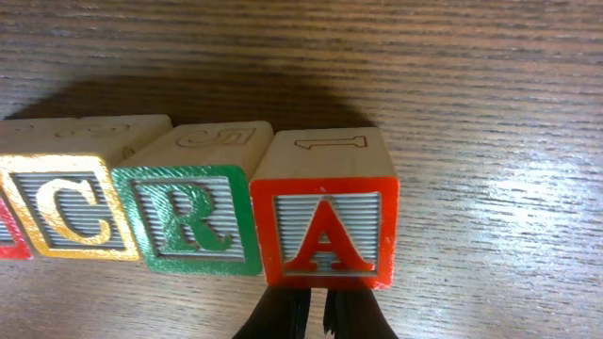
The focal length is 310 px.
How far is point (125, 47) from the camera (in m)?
0.084
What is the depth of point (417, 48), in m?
0.076
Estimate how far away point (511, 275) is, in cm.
10.3
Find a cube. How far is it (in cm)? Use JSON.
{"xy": [325, 184], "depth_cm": 6.1}
